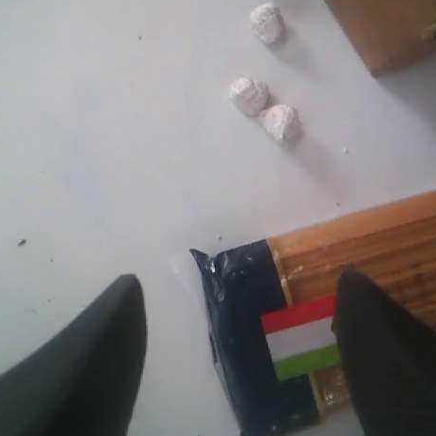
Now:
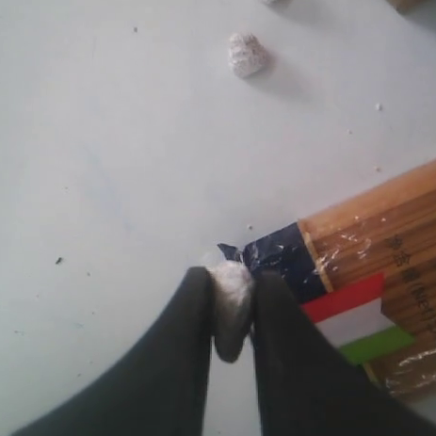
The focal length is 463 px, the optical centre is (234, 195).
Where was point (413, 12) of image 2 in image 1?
[385, 77]
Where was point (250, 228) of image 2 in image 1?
[220, 238]
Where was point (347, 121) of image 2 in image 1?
[319, 159]
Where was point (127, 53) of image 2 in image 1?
[127, 55]
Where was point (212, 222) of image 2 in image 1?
[185, 228]
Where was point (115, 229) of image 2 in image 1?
[86, 220]
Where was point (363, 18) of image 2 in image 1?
[345, 73]
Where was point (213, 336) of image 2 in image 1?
on the gripper
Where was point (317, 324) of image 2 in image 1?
[275, 333]
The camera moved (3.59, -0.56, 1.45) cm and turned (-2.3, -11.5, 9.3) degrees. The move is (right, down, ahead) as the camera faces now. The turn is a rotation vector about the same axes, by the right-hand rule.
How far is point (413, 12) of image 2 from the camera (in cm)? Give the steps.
Match in image 1: (385, 77)
Lens distortion: small
Without the rotation = (385, 77) rotated by (2.3, 11.5, -9.3) degrees = (473, 12)
Parallax in x = 473 - 413 = 60 px
Pixels from centre = 473 - 234 = 239 px
Depth = (focal length * move right - pixels from centre * move ahead) / parallax = (463 * 3.59 - 239 * 1.45) / 60 = (1662.17 - 346.55) / 60 = 1315.62 / 60 = 21.9 cm
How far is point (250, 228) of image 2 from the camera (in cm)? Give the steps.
Match in image 1: (220, 238)
Lens distortion: small
Without the rotation = (220, 238) rotated by (2.3, 11.5, -9.3) degrees = (319, 214)
Parallax in x = 319 - 250 = 69 px
Pixels from centre = 319 - 234 = 85 px
Depth = (focal length * move right - pixels from centre * move ahead) / parallax = (463 * 3.59 - 85 * 1.45) / 69 = (1662.17 - 123.25) / 69 = 1538.92 / 69 = 22.3 cm
